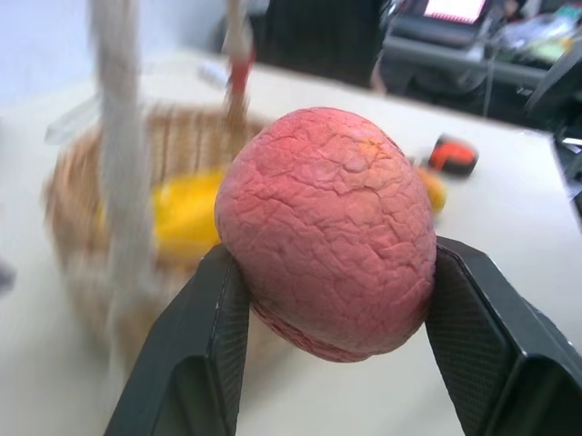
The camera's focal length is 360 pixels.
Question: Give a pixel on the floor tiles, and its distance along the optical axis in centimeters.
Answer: Floor tiles not visible

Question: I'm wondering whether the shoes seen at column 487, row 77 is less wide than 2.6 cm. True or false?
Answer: Not in frame

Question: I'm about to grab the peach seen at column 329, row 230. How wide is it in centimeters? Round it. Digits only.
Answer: 5

